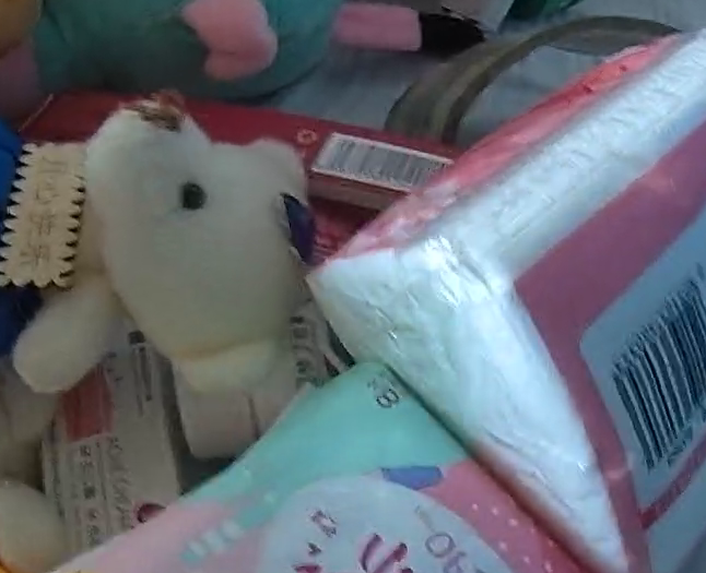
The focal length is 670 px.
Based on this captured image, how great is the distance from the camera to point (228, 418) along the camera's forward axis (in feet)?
0.45

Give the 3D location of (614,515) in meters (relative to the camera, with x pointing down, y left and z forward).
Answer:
(0.035, -0.042, 0.096)

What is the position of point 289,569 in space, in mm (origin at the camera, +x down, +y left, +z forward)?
(38, 9, 86)

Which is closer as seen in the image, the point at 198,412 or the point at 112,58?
the point at 198,412

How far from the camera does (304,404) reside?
0.357 feet

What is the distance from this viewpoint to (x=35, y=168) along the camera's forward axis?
12.6cm

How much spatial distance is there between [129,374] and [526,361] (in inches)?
3.65

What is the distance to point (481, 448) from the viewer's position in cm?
10.6

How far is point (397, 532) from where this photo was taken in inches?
3.66

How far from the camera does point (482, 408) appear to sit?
10.2 centimetres

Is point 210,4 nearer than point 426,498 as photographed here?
No

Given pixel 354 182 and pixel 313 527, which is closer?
pixel 313 527

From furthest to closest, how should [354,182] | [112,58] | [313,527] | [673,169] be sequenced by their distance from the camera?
[112,58]
[354,182]
[673,169]
[313,527]

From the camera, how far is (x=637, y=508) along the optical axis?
9.9 centimetres

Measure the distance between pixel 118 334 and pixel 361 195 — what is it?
6.7 cm

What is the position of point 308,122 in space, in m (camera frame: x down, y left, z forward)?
(-0.045, 0.012, 0.180)

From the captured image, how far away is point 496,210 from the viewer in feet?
0.33

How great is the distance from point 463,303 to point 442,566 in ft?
0.13

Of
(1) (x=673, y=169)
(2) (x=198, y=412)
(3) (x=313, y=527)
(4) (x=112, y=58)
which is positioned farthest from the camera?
(4) (x=112, y=58)

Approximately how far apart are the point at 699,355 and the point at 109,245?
10.9 cm

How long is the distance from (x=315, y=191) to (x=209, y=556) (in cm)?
10.1

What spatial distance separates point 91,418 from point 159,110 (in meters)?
0.07

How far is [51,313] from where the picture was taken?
4.81 inches
